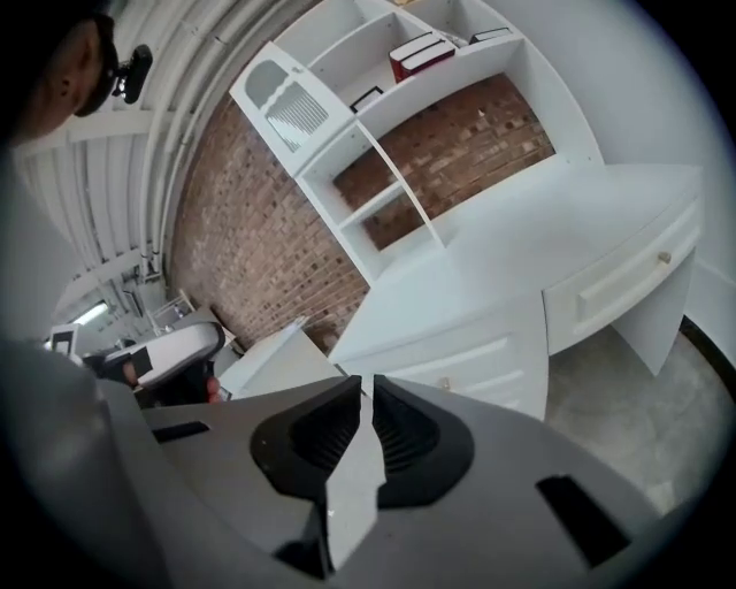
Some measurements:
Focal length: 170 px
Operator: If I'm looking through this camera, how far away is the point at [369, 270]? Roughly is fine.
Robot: 64 cm.
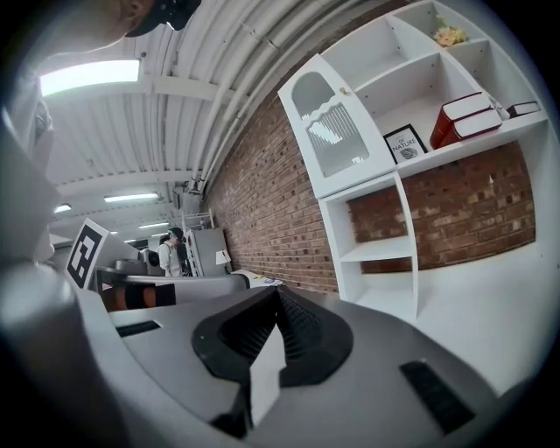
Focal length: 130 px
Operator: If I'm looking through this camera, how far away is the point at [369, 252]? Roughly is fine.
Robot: 44 cm.
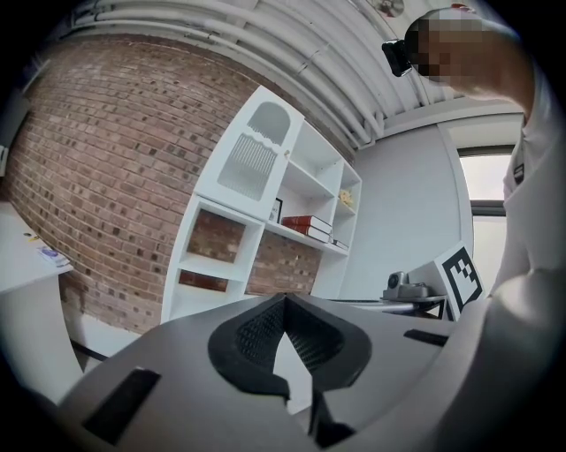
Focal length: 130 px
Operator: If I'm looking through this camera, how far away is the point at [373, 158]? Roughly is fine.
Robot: 133 cm.
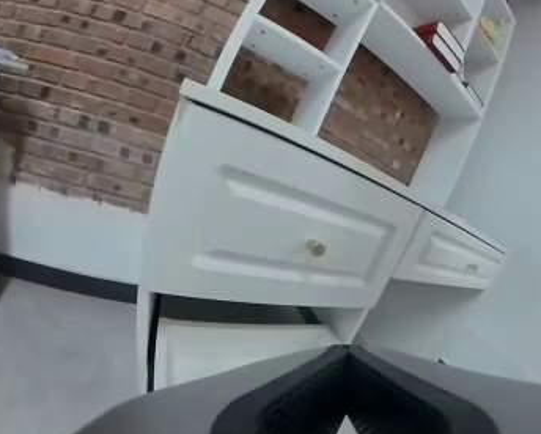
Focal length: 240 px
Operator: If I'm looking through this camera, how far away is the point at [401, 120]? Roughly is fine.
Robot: 100 cm.
